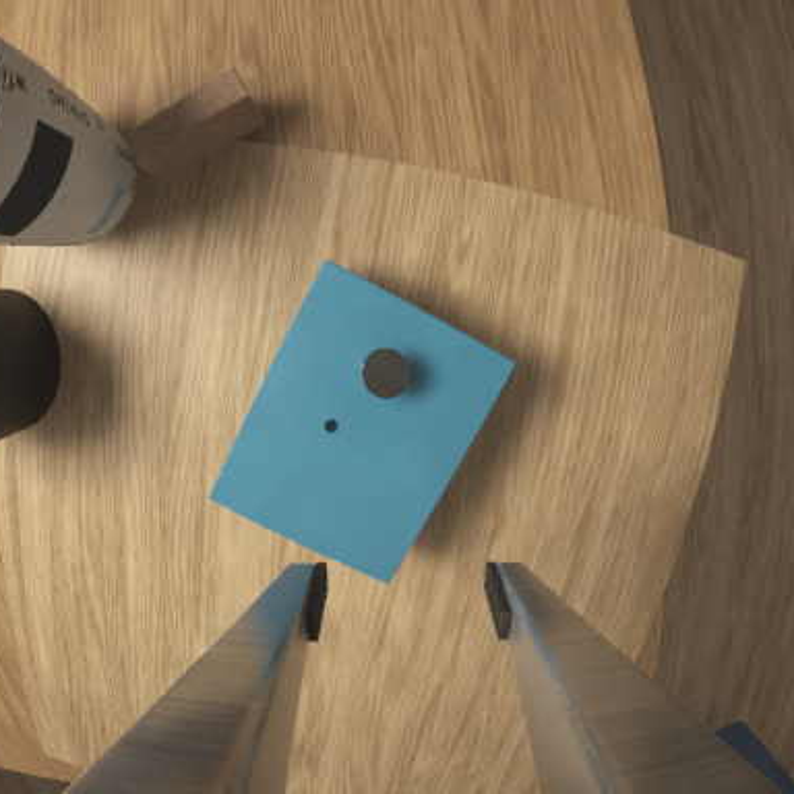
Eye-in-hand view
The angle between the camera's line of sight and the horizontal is 79°.
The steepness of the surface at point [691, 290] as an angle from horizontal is 0°.
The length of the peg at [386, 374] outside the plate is 1.1cm.
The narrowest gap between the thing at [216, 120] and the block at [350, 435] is 7.1cm.
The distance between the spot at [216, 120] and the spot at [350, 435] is 13.1cm.
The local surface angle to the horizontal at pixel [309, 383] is 0°.
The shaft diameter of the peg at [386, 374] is 1.6cm.
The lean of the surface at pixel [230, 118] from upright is 1°.
